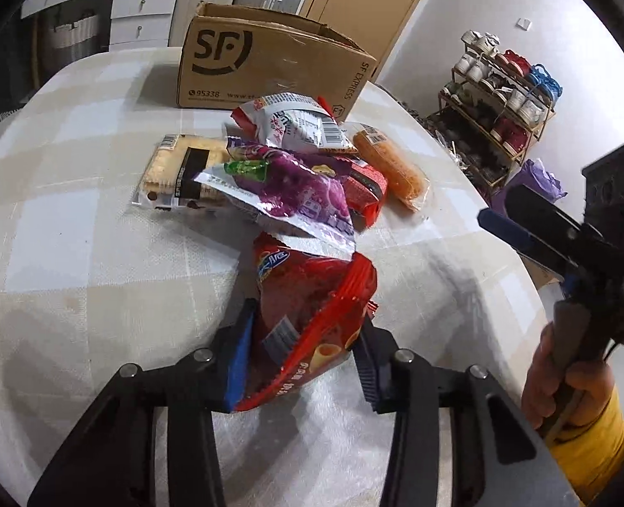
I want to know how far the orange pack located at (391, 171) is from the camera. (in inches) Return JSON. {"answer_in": 10}
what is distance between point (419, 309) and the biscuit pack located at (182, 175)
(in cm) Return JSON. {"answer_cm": 23}
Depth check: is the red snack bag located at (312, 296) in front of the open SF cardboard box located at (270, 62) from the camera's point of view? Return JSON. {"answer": true}
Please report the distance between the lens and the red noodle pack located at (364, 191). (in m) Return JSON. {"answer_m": 0.21}
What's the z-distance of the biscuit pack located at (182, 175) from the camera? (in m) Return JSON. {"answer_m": 0.17}
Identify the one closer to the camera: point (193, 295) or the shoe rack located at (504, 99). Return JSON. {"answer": "point (193, 295)"}
